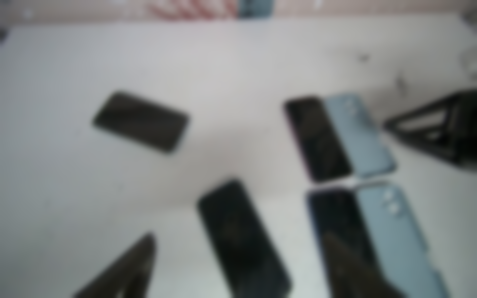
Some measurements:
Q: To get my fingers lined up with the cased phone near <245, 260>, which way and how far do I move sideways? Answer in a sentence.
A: The TCP must translate sideways to align with the cased phone near <245, 260>, by 11 mm to the right.
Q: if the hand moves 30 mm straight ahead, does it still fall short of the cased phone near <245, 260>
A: yes
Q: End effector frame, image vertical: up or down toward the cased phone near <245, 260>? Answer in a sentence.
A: For the fingers to point right at the cased phone near <245, 260>, the wrist-cam view says move down.
